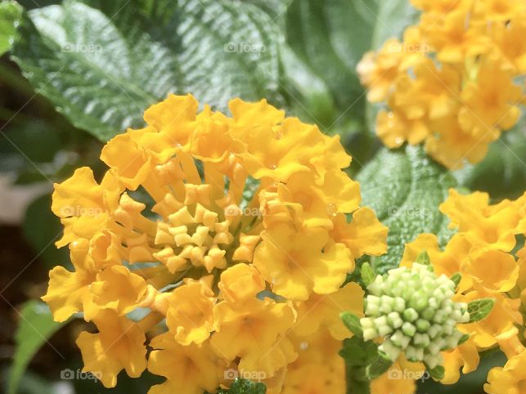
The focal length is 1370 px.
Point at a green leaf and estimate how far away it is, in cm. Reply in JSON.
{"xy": [144, 50], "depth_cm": 21.0}
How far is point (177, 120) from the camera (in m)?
0.176
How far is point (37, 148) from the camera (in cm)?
26.2
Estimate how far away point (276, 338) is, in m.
0.171
